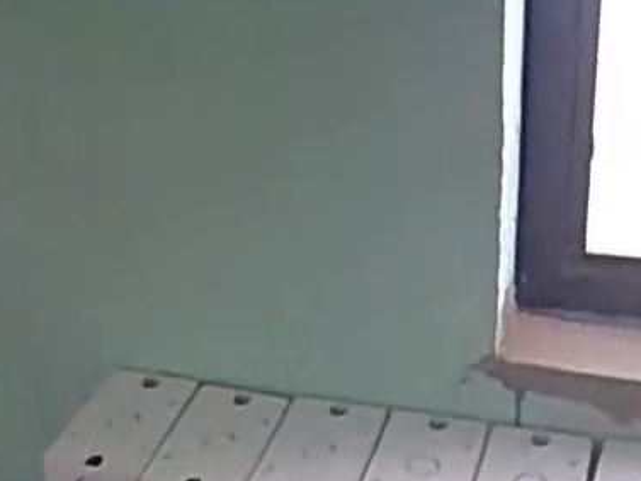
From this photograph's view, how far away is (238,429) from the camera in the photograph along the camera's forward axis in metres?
0.746

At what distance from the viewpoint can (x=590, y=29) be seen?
0.770 meters

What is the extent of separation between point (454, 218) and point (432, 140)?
67 mm

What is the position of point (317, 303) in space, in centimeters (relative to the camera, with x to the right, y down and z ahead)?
(-0.2, 3.6, 70.8)

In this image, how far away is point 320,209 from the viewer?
615mm

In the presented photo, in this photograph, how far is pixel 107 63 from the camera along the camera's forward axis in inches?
18.16

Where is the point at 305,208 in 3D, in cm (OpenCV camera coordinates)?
(-0.7, -1.6, 60.9)

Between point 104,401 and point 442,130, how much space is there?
301 millimetres

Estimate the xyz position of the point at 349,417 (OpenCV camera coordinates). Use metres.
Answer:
(0.018, 0.111, 0.769)

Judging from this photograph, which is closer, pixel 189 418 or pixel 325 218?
pixel 325 218

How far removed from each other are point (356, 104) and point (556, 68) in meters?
0.257

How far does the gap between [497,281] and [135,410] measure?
0.247 metres

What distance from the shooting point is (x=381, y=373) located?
0.769 m

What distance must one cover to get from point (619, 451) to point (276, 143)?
330mm

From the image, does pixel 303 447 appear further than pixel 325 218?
Yes

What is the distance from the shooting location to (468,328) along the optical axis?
737mm

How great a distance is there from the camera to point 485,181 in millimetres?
701

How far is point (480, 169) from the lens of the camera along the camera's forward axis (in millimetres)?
692

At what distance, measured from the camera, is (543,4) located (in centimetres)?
73.3

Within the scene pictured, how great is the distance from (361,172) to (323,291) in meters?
0.118
